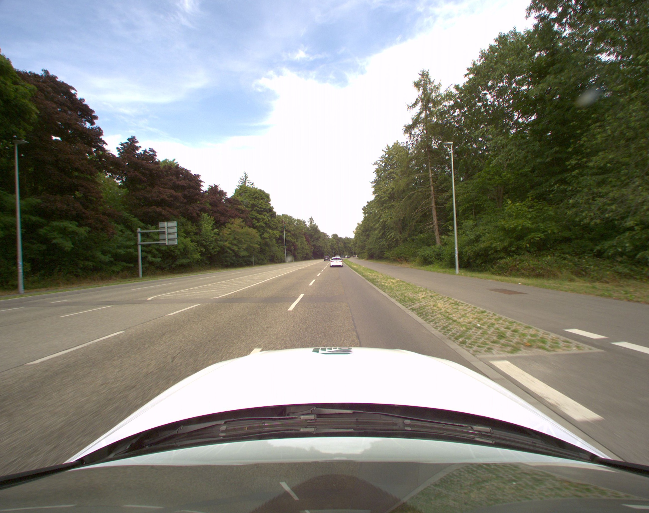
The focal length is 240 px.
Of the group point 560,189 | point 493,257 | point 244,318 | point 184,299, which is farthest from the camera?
point 560,189

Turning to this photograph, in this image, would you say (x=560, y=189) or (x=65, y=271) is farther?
(x=65, y=271)

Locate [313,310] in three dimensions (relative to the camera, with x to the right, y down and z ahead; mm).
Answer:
(-459, 1558, 6938)

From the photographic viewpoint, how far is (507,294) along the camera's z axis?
327 inches

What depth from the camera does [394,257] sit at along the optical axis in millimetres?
36512

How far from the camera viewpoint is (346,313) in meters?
6.45

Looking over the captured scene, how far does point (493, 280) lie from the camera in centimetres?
1191

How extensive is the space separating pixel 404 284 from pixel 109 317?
36.7ft

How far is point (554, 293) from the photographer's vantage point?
7903 millimetres

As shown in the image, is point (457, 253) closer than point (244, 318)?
No

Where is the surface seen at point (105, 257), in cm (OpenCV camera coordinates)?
(-1820, 17, 1972)

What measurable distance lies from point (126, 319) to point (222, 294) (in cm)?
410

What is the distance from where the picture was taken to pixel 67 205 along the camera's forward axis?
16.3 meters

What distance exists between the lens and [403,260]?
104ft

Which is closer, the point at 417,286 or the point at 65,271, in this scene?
the point at 417,286

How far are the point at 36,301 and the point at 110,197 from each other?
859 inches

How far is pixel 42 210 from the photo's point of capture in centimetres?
1591

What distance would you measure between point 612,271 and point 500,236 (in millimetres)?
5101

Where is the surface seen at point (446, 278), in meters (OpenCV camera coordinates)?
(6.68, 1.32, 13.80)

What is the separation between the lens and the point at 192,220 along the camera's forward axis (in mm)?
34062

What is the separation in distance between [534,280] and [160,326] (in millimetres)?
13830

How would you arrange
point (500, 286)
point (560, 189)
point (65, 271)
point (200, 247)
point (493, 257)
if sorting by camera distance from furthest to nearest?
1. point (200, 247)
2. point (65, 271)
3. point (560, 189)
4. point (493, 257)
5. point (500, 286)

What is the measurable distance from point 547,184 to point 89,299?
80.7 ft
